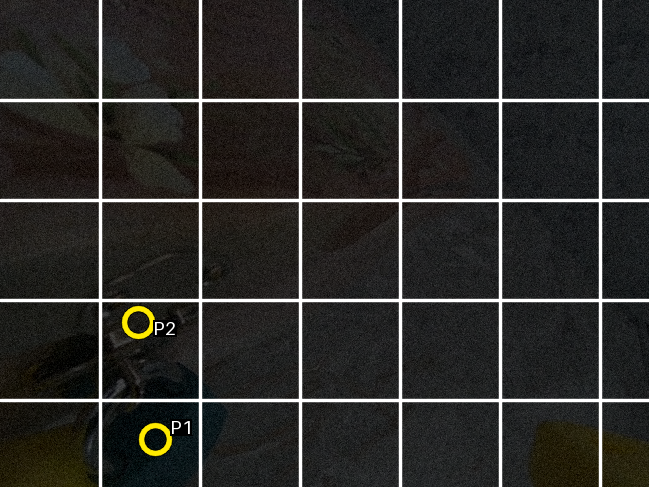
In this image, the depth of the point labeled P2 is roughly 0.072 m.
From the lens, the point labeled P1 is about 0.081 m away.
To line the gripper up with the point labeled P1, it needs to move 0.027 m to the left.
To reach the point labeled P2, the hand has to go left.
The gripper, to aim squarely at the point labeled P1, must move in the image up.
